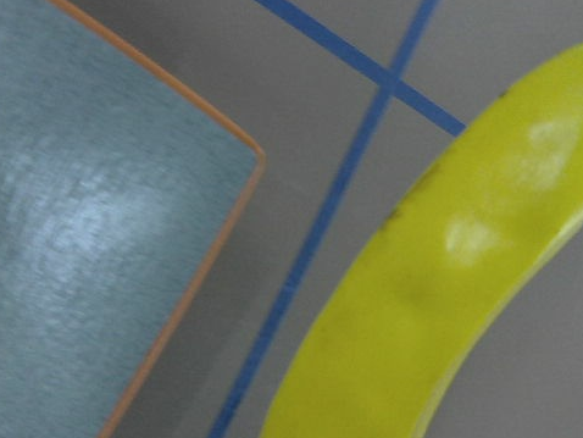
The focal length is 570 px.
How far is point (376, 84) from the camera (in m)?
0.337
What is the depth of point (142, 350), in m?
0.258
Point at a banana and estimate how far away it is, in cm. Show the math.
Pixel: (540, 160)
Endpoints: (383, 225), (502, 306)
Apparent size = √((502 − 383)² + (306 − 225)²) = 144 px
Real size ≈ 3.0 cm
Depth = focal length × real size / apparent size = 570 × 3.0 / 144 = 11.9 cm
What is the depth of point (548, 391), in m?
0.436
